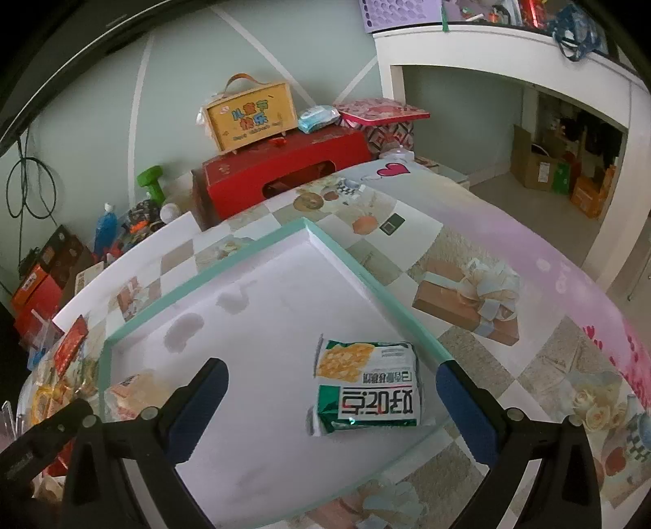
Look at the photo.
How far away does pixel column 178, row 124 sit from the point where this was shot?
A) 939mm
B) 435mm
B

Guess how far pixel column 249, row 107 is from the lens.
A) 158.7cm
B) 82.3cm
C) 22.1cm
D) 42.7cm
D

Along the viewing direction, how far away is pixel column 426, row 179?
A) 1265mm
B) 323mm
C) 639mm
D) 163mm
B

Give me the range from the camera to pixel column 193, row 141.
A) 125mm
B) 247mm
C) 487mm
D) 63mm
C

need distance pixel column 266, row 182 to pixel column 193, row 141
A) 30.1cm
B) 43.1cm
A

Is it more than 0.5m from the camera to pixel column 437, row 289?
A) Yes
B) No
B

